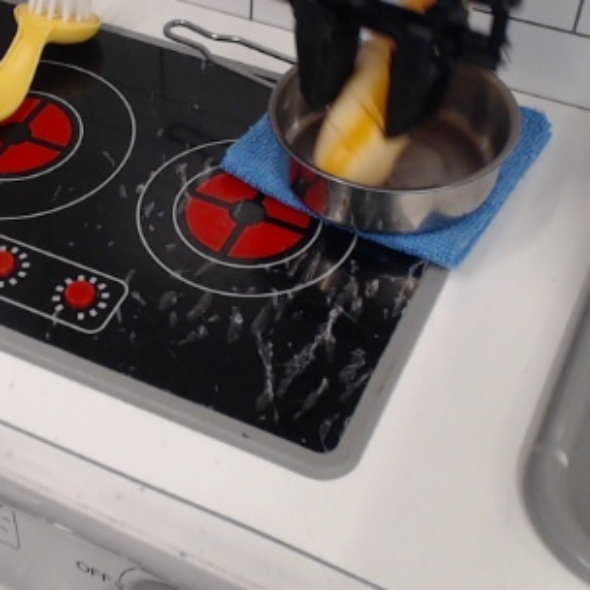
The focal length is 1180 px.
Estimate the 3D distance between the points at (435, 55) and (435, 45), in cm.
0.4
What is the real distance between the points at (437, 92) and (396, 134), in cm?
2.4
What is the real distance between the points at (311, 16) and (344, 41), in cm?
2.4
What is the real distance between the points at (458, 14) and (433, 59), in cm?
1.8
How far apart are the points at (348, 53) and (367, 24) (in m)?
0.03
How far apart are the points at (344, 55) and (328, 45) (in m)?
0.02
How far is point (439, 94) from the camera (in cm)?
45.8
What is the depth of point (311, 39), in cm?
45.5
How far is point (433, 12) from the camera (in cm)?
42.3
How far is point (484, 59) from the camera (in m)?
0.42
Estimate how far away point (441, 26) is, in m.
0.42
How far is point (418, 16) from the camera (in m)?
0.43
